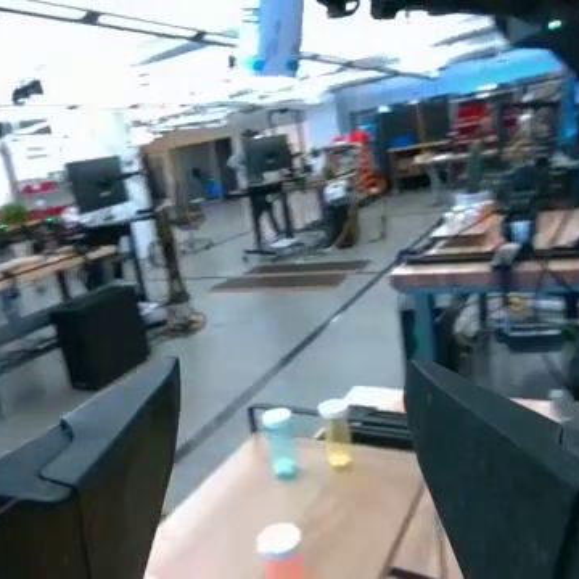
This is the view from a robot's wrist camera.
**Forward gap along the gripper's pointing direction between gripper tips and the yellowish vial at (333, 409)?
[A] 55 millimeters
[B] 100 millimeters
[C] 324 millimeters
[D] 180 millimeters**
C

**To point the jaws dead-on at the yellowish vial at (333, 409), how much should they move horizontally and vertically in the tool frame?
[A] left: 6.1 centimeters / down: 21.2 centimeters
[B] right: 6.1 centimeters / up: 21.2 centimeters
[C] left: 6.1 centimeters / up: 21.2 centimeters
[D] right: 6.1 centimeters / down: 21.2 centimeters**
D

